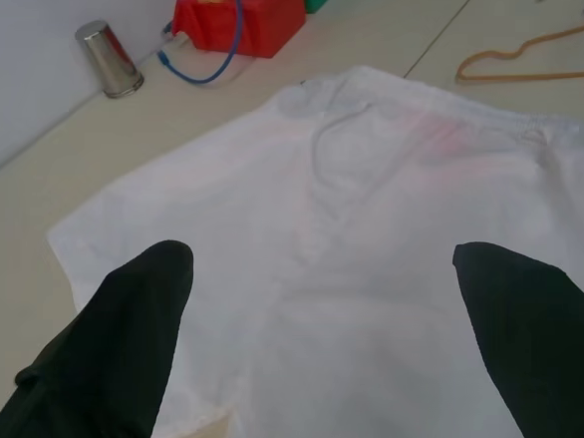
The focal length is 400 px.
Need to know the nearer one: point (357, 131) or point (407, 216). Format: JSON
Answer:
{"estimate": "point (407, 216)"}
distance camera point (57, 341)
Report lengths in mm. Format: JSON
Answer:
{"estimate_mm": 62}
Seen from the camera, which is farther off, point (254, 394) or point (46, 351)? Format: JSON
Answer:
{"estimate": "point (254, 394)"}
Point (436, 95) is less than 500 millimetres from camera, true? Format: JSON
Answer:
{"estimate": true}
From point (407, 216), how far is point (57, 341) (mm)? Format: JSON
Answer:
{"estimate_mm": 275}
Point (244, 181) is how far from the camera (mm)? Format: JSON
Answer:
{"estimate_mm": 383}
